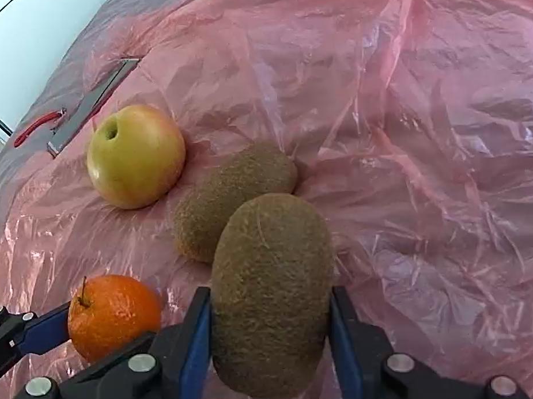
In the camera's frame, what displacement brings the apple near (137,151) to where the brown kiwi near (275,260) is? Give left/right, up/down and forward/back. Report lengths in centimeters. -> Right by 8.4 cm; down by 4.9 cm; back by 10.4 cm
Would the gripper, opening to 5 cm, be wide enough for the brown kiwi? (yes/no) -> Yes
